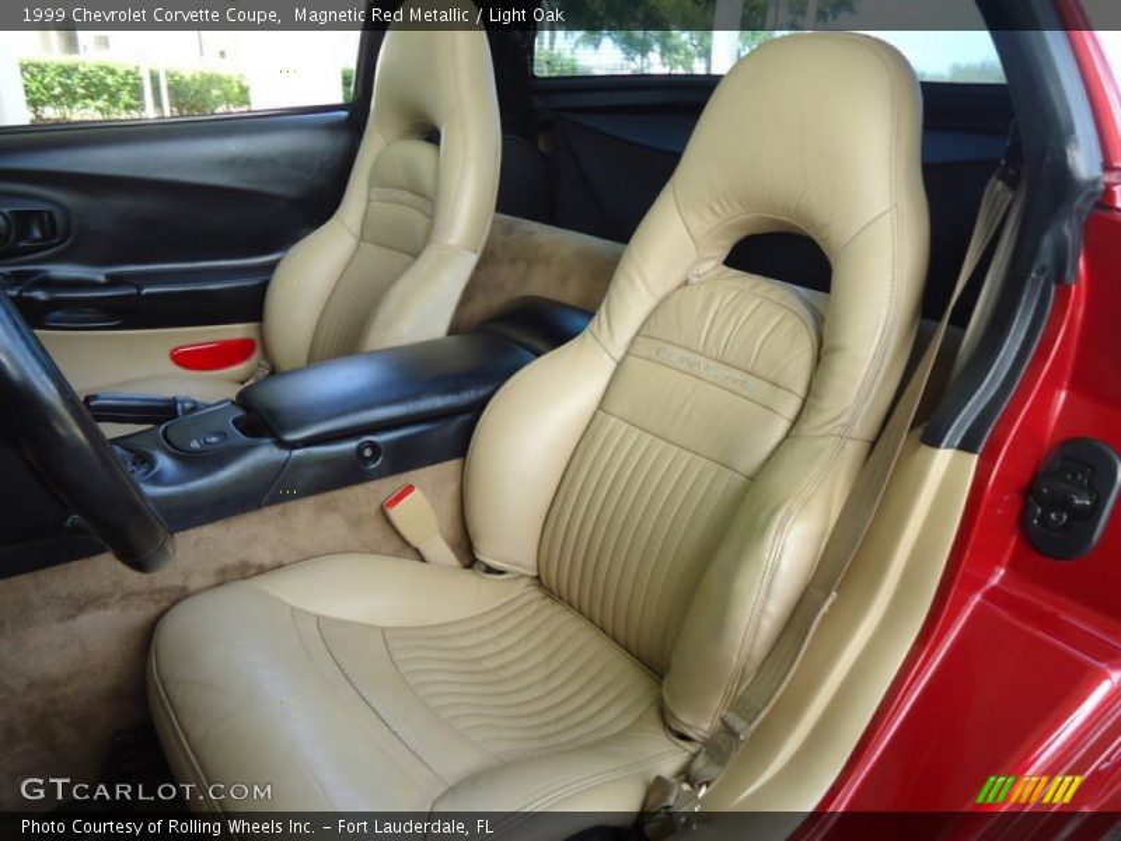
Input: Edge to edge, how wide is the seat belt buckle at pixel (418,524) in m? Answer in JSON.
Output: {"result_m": 0.05}
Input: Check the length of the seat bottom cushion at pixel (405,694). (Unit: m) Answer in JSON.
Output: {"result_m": 0.54}
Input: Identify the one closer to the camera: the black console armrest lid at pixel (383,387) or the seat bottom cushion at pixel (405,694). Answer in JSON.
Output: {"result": "seat bottom cushion"}
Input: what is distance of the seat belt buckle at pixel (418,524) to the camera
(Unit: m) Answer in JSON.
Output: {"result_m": 1.41}
